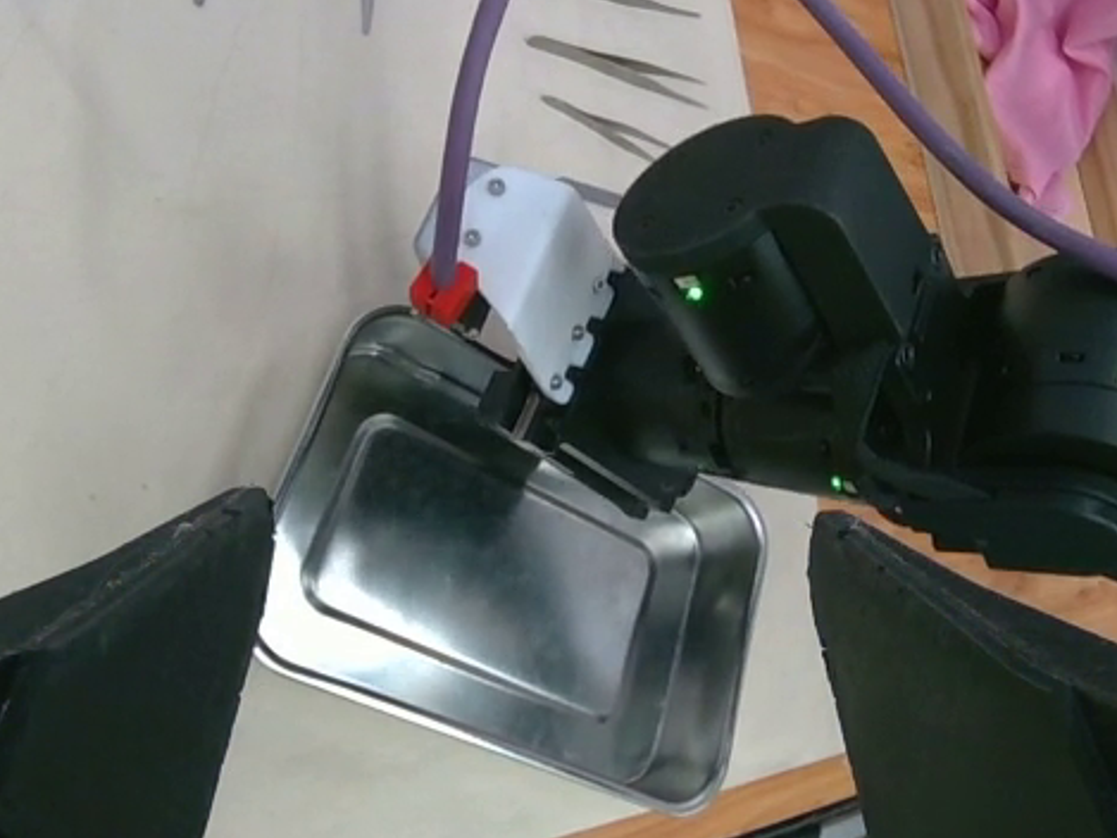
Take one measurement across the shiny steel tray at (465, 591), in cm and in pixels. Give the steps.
Real size ≈ 22.6 cm
Edges: (290, 472), (747, 637)
Size in pixels = sqrt((747 - 290)^2 + (637 - 472)^2) = 486 px
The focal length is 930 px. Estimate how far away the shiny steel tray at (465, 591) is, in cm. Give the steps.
Depth = focal length * real size / size in pixels = 930 * 22.6 / 486 = 43.2 cm
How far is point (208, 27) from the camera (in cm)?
41.9
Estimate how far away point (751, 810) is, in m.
0.484
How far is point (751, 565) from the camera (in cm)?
45.8
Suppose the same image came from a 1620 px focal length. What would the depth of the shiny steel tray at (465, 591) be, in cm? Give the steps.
Depth = focal length * real size / size in pixels = 1620 * 22.6 / 486 = 75.3 cm
